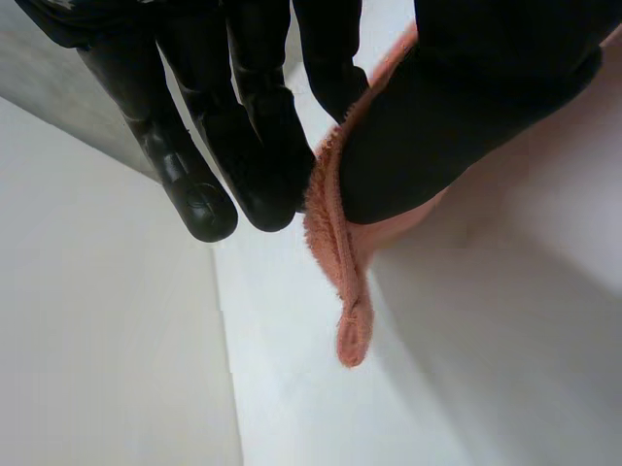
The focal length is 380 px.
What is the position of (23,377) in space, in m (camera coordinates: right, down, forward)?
(-0.229, 0.112, 0.300)

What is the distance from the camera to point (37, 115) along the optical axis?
0.625 m

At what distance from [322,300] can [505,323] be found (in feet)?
0.592

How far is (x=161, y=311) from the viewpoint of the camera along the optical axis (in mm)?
452

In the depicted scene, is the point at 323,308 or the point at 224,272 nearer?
the point at 323,308

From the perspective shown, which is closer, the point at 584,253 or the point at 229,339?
the point at 584,253

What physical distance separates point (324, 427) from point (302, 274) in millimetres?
154

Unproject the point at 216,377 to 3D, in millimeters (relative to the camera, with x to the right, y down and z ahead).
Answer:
(-107, 158, 425)

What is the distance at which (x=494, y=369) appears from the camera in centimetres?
21.9

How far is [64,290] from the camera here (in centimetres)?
38.5

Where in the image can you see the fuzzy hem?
[330, 223]

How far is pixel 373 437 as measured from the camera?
26.8 centimetres

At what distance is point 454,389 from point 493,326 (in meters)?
0.046

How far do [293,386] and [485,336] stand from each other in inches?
7.53

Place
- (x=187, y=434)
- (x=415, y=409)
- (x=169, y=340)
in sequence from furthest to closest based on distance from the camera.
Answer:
(x=169, y=340) > (x=187, y=434) > (x=415, y=409)

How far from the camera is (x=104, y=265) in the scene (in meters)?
0.451

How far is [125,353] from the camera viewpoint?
379 millimetres

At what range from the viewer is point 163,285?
0.490 m
